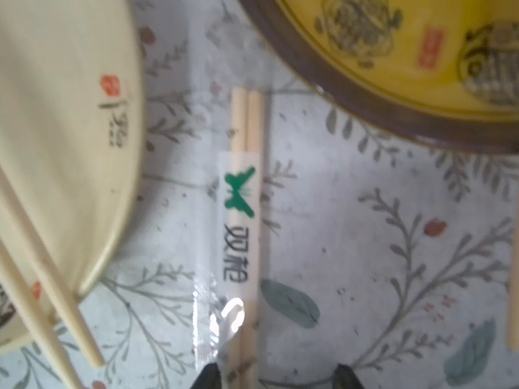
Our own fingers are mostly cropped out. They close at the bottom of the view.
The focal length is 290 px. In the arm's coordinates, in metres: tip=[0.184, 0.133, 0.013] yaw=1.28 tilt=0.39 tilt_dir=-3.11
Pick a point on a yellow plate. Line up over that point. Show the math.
Yellow plate: pixel (30, 34)
Going straight down, the gripper lands at: (280, 374)
Error right in the picture ~ -0.081 m
Error up in the picture ~ 0.105 m
Picture right, in the arm's axes = (cos(yaw), sin(yaw)) = (cos(1.28), sin(1.28)) = (0.287, 0.958)
Picture up, in the arm's axes = (-sin(yaw), cos(yaw)) = (-0.958, 0.287)
Move = error right * picture right + error up * picture up = -0.081 * (0.287, 0.958) + 0.105 * (-0.958, 0.287) = (-0.124, -0.047) m
Goal = tip + move = (0.184, 0.133) + (-0.124, -0.047) = (0.060, 0.086) m
Length of the move = sqrt((-0.124)**2 + (-0.047)**2) = 0.133 m
Lined up to begin with (within 0.02 m)? 0.133 >= 0.02, so no
